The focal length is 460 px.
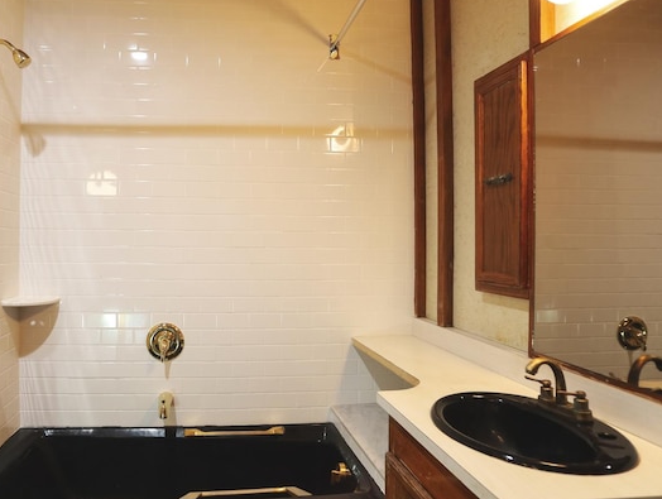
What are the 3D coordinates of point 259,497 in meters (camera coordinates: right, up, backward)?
(-0.32, -1.11, -2.07)

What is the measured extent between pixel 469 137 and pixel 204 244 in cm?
131

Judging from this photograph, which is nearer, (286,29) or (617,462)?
(617,462)

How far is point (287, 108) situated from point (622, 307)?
1.67 metres

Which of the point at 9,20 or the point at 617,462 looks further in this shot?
the point at 9,20

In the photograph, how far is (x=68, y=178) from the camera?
2125 millimetres

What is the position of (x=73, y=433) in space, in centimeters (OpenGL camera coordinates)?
(-120, -86, -210)

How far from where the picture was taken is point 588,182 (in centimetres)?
133

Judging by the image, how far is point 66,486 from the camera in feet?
6.71

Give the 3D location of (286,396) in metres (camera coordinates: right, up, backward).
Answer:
(-0.23, -0.73, -2.29)

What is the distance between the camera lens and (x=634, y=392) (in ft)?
3.80

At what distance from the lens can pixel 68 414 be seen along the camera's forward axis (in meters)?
2.14

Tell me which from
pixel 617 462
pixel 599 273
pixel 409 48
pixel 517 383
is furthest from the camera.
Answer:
pixel 409 48

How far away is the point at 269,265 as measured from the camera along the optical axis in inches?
89.8

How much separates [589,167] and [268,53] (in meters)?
1.58

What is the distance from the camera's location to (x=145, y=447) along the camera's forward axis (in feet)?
6.96

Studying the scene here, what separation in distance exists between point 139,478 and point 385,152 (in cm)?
197

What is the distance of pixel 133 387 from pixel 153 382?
0.10 m

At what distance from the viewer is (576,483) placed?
0.89 meters

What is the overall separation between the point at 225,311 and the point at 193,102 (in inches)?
40.5

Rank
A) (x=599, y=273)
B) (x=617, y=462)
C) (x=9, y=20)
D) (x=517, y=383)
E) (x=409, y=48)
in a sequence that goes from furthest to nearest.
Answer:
(x=409, y=48)
(x=9, y=20)
(x=517, y=383)
(x=599, y=273)
(x=617, y=462)

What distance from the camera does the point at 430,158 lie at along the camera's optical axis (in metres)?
2.35

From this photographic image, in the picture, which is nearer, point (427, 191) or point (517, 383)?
point (517, 383)
